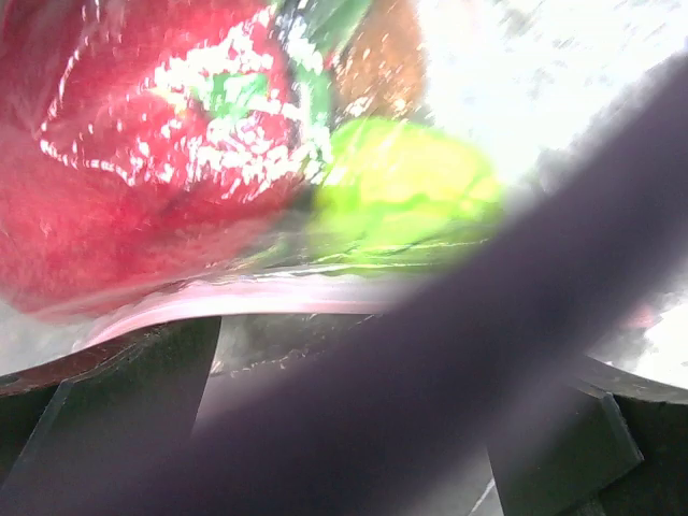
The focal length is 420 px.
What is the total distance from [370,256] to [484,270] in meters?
0.051

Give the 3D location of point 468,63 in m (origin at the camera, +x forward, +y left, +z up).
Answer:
(0.205, -0.057, 0.094)

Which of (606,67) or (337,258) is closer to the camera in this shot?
(337,258)

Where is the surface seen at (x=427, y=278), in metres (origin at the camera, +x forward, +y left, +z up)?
(0.184, -0.033, -0.010)

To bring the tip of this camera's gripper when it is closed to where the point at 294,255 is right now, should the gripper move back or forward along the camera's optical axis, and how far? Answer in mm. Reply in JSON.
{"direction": "forward", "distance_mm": 31}

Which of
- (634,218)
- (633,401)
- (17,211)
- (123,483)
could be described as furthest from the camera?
(634,218)

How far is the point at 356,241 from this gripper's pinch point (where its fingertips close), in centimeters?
4.8

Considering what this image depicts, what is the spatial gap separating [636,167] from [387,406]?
0.165 metres

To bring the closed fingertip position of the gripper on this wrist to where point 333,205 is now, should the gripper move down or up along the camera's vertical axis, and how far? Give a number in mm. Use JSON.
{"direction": "up", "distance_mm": 40}

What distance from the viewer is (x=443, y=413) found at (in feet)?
0.579

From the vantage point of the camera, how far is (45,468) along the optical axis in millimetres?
68

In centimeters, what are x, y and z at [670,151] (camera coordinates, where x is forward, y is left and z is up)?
(20.5, -15.6, 5.1)

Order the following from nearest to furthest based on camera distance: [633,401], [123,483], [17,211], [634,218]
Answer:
[633,401] → [123,483] → [17,211] → [634,218]

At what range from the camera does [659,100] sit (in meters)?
0.209

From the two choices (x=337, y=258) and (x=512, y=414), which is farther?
(x=337, y=258)

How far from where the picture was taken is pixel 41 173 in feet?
0.547

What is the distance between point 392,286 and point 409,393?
45 mm

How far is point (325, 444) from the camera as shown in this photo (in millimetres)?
170

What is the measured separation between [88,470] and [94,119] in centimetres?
13.9

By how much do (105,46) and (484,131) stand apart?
6.62 inches

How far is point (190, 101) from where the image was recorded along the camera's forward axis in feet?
0.566

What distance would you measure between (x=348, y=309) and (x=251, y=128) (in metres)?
0.085

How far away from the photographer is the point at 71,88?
0.168 m

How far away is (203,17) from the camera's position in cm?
17.6

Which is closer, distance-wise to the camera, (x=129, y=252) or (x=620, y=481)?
(x=620, y=481)

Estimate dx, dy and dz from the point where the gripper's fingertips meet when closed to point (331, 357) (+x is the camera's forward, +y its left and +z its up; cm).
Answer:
(3.1, 0.3, -2.5)

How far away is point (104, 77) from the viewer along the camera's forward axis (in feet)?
0.556
